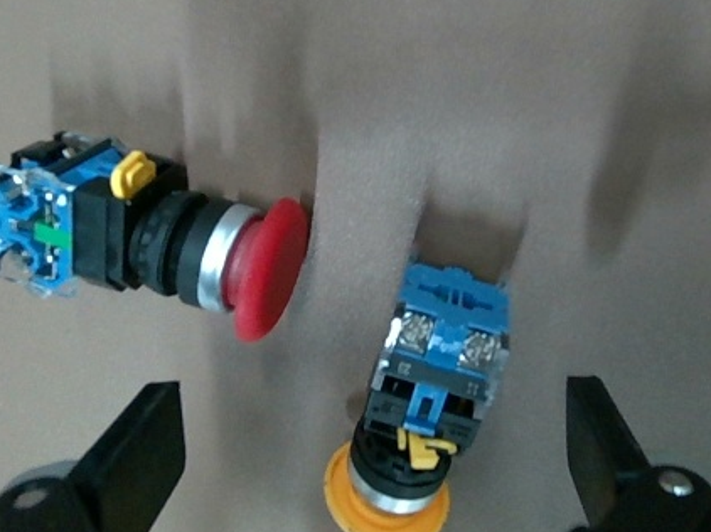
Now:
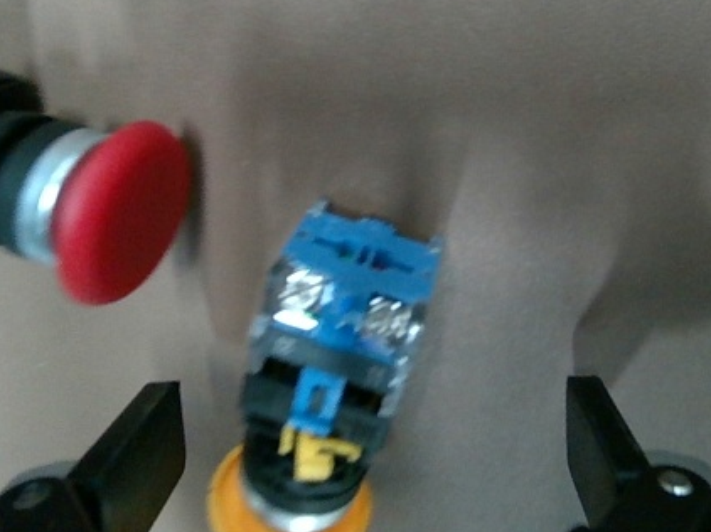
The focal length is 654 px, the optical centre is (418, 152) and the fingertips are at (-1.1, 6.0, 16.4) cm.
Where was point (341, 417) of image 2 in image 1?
[443, 421]
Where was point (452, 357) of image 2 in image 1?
[511, 372]
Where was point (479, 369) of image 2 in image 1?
[532, 381]
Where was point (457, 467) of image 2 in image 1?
[512, 460]
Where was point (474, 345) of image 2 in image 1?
[528, 362]
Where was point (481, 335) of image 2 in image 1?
[534, 354]
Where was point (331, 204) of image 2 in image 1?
[420, 254]
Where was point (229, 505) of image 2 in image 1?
[342, 494]
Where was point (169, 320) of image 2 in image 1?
[290, 346]
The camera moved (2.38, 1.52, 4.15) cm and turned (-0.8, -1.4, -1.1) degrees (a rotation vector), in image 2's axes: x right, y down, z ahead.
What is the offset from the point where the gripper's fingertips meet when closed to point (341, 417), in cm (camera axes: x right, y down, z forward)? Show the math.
Same point in image 1: (443, 421)
Lens distortion: small
Without the rotation = (443, 421) rotated by (0.8, 1.4, 1.1) degrees = (454, 411)
Shift in x = 454 - 341 = 113 px
Pixels from centre = 454 - 418 = 36 px
Depth = (focal length * move right - pixels from centre * move ahead) / shift = (654 * 2.38 - 36 * 4.15) / 113 = (1556.52 - 149.4) / 113 = 1407.12 / 113 = 12.5 cm
Right of the camera = (x - centre x) * depth / focal length = (341 - 418) * 12.5 / 654 = -1.5 cm
Down from the camera = (y - centre y) * depth / focal length = (417 - 152) * 12.5 / 654 = 5.1 cm
Offset = (right, down, depth) - fingertips = (-1.5, 5.1, 12.5) - (-1.1, 6.0, 16.4) = (-0.4, -0.9, -3.9) cm
If I closed now, would that point be between the fingertips? maybe
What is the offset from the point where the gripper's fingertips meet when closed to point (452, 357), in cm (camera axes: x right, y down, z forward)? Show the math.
Same point in image 1: (511, 372)
Lens distortion: small
Without the rotation = (511, 372) rotated by (0.8, 1.4, 1.1) degrees = (523, 365)
Shift in x = 523 - 452 = 71 px
Pixels from centre = 523 - 418 = 105 px
Depth = (focal length * move right - pixels from centre * move ahead) / shift = (654 * 2.38 - 105 * 4.15) / 71 = (1556.52 - 435.75) / 71 = 1120.77 / 71 = 15.8 cm
Right of the camera = (x - centre x) * depth / focal length = (452 - 418) * 15.8 / 654 = 0.8 cm
Down from the camera = (y - centre y) * depth / focal length = (357 - 152) * 15.8 / 654 = 5.0 cm
Offset = (right, down, depth) - fingertips = (0.8, 5.0, 15.8) - (-1.1, 6.0, 16.4) = (1.9, -1.0, -0.6) cm
If I closed now, would that point be between the fingertips? maybe
